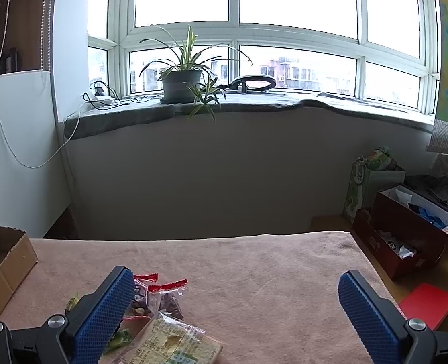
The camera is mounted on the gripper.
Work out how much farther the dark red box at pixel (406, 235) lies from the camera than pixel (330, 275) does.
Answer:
27.9 centimeters
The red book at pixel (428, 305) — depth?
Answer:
43.6 centimeters
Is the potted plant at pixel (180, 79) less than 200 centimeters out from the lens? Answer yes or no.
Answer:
yes
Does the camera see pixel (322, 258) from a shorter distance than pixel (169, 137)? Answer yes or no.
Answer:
yes
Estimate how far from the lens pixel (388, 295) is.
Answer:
27.8 centimeters
